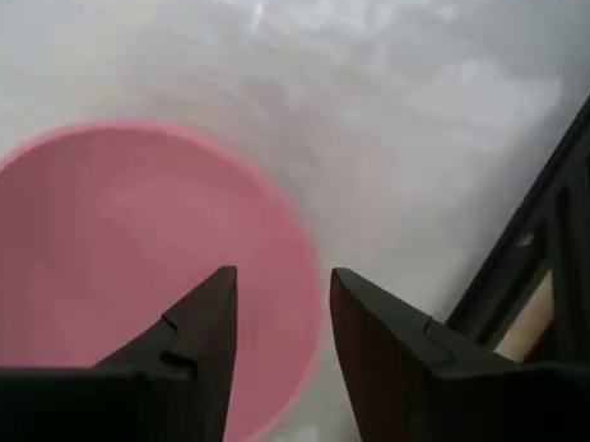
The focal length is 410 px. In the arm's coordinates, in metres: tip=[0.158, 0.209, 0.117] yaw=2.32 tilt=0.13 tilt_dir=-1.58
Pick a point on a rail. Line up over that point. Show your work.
Rail: pixel (582, 201)
Going straight down, the gripper lands at: (280, 192)
Error right in the picture ≈ 0.154 m
Error up in the picture ≈ -0.001 m
Picture right, in the arm's axes = (cos(yaw), sin(yaw)) = (cos(2.32), sin(2.32)) = (-0.681, 0.732)
Picture up, in the arm's axes = (-sin(yaw), cos(yaw)) = (-0.732, -0.681)
Move = error right × picture right + error up × picture up = 0.154 × (-0.681, 0.732) + (-0.001) × (-0.732, -0.681) = (-0.104, 0.113) m
New position = tip + move = (0.158, 0.209) + (-0.104, 0.113) = (0.054, 0.322) m
Length of the move = √((-0.104)² + 0.113²) = 0.154 m
Lined up to begin with (within 0.02 m)? 0.154 ≥ 0.02, so no
